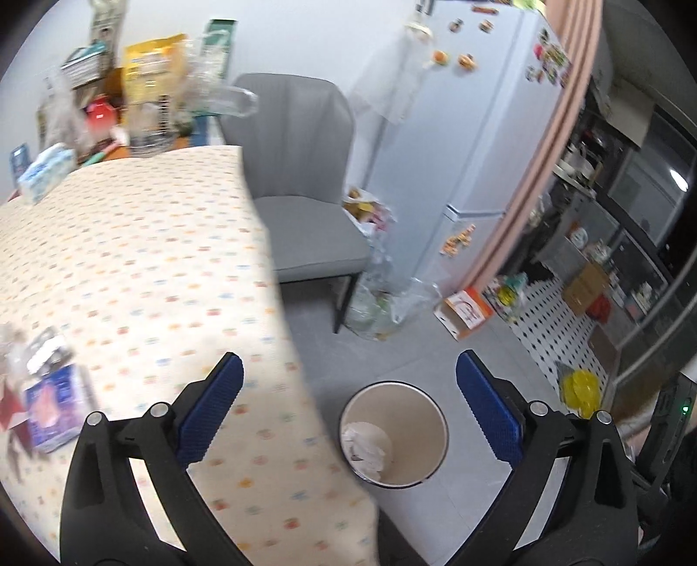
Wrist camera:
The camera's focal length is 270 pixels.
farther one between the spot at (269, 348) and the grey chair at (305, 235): The grey chair at (305, 235).
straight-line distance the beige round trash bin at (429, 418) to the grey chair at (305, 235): 62cm.
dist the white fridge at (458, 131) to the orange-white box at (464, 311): 85cm.
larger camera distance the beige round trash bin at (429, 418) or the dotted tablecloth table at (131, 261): The beige round trash bin.
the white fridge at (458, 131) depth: 78cm.
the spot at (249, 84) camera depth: 68cm.
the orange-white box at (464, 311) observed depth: 124cm.
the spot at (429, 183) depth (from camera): 96cm.
